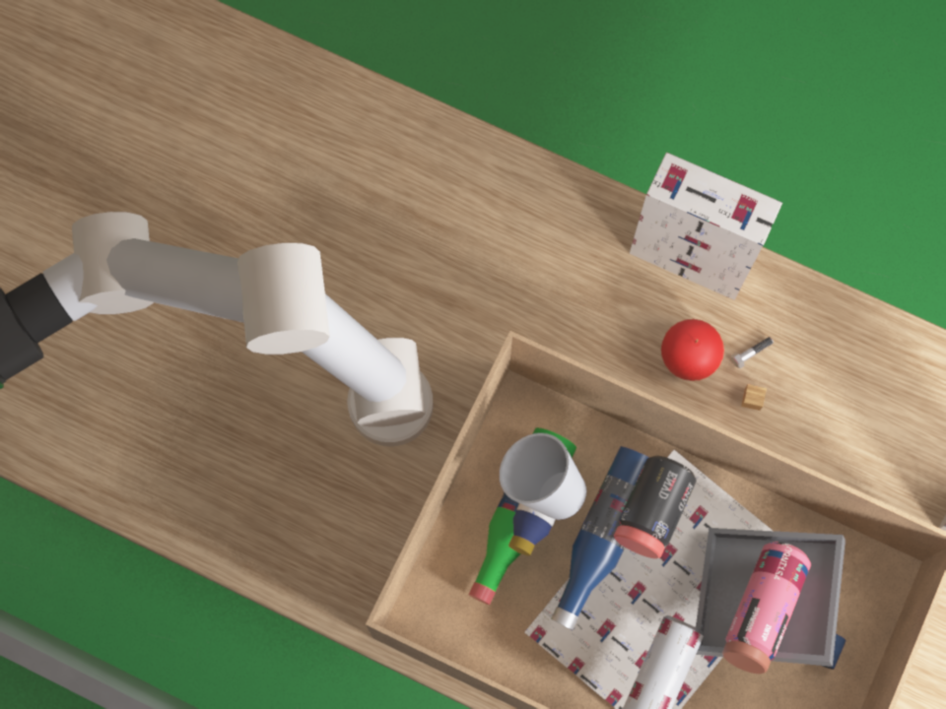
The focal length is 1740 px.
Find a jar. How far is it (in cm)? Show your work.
Pixel: (654, 506)
Edges: (634, 552), (676, 460)
Span in pixels = √((676 - 634)² + (552 - 460)²) = 101 px
Physical span ≈ 12.1 cm
Depth = focal length × physical span / span in pixels = 1740 × 12.1 / 101 = 208.5 cm
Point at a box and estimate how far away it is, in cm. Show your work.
Pixel: (703, 225)
Edges: (644, 201), (759, 251)
Span in pixels = √((759 - 644)² + (251 - 201)²) = 125 px
Physical span ≈ 15.4 cm
Depth = focal length × physical span / span in pixels = 1740 × 15.4 / 125 = 214.4 cm
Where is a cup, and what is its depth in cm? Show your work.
Pixel: (542, 477)
Edges: (519, 440), (561, 518)
Span in pixels = √((561 - 519)² + (518 - 440)²) = 89 px
Physical span ≈ 10.6 cm
Depth = focal length × physical span / span in pixels = 1740 × 10.6 / 89 = 207.2 cm
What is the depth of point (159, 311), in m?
2.328
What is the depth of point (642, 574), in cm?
218.5
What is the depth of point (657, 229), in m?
2.220
